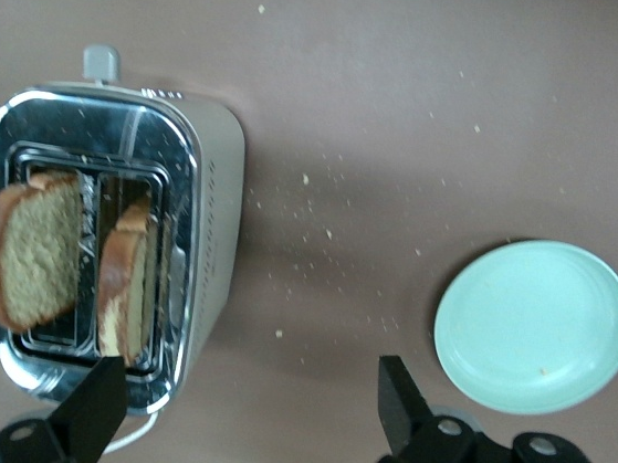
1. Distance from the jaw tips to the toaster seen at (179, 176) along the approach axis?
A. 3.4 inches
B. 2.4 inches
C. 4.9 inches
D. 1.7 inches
C
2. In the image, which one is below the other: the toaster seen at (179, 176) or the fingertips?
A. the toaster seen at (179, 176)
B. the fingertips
B
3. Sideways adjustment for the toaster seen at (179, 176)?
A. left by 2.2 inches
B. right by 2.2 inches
A
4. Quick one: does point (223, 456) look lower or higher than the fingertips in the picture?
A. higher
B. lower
B
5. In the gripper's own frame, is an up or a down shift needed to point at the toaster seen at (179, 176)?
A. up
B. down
A
